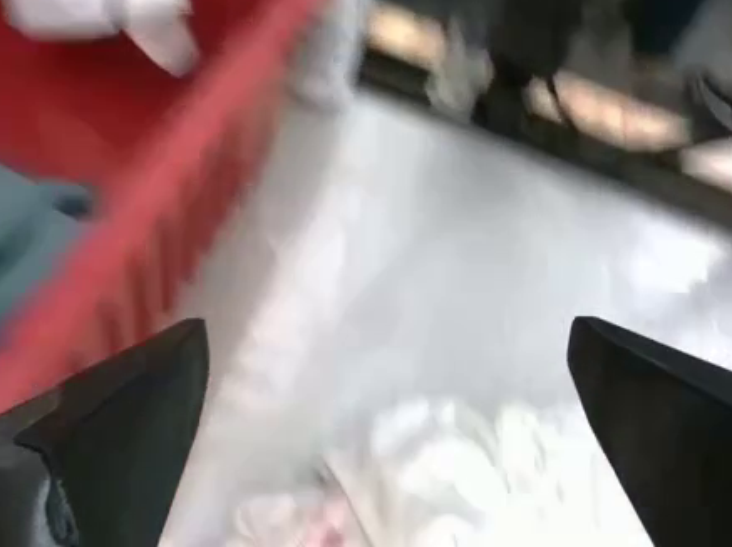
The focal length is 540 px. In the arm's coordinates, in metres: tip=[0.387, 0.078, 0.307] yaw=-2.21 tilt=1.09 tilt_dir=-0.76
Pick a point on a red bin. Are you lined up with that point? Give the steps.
Red bin: pixel (191, 163)
Spot straight below the gripper: below the image
Error right in the image: about -0.064 m
Error up in the image: about 0.149 m
Image right, in the arm's axes = (cos(yaw), sin(yaw)) = (cos(-2.21), sin(-2.21)) = (-0.597, -0.803)
Image up, in the arm's axes = (-sin(yaw), cos(yaw)) = (0.803, -0.597)
Move = error right * image right + error up * image up = -0.064 * (-0.597, -0.803) + 0.149 * (0.803, -0.597) = (0.158, -0.038) m
Goal = tip + move = (0.387, 0.078) + (0.158, -0.038) = (0.545, 0.040) m
Distance to move = sqrt(0.158^2 + (-0.038)^2) = 0.163 m
Lined up (within 0.02 m)? 0.163 >= 0.02, so no
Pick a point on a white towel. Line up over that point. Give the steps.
White towel: pixel (469, 472)
Spot straight below the gripper: below the image
Error right in the image: about 0.128 m
Error up in the image: about 0.066 m
Image right, in the arm's axes = (cos(yaw), sin(yaw)) = (cos(-2.21), sin(-2.21)) = (-0.597, -0.803)
Image up, in the arm's axes = (-sin(yaw), cos(yaw)) = (0.803, -0.597)
Move = error right * image right + error up * image up = 0.128 * (-0.597, -0.803) + 0.066 * (0.803, -0.597) = (-0.023, -0.142) m
Goal = tip + move = (0.387, 0.078) + (-0.023, -0.142) = (0.364, -0.064) m
Distance to move = sqrt((-0.023)^2 + (-0.142)^2) = 0.144 m
Already lined up (within 0.02 m)? 0.144 >= 0.02, so no
